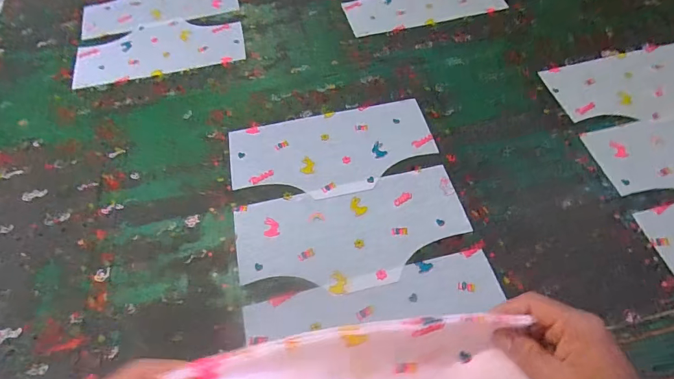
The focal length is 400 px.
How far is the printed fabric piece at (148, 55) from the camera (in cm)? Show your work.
Opposite edges: (74, 64), (243, 34)
True span ≈ 32.2 cm
Span in pixels = √((243 − 74)² + (64 − 34)²) = 172 px
Distance = focal length × true span / span in pixels = 400 × 32.2 / 172 = 74.9 cm
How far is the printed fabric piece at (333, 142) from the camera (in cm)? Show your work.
Opposite edges: (230, 175), (433, 137)
True span ≈ 31.1 cm
Span in pixels = √((433 − 230)² + (175 − 137)²) = 207 px
Distance = focal length × true span / span in pixels = 400 × 31.1 / 207 = 60.1 cm
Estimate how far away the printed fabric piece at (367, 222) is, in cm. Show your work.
Opposite edges: (238, 261), (466, 214)
True span ≈ 30.9 cm
Span in pixels = √((466 − 238)² + (261 − 214)²) = 233 px
Distance = focal length × true span / span in pixels = 400 × 30.9 / 233 = 53.0 cm
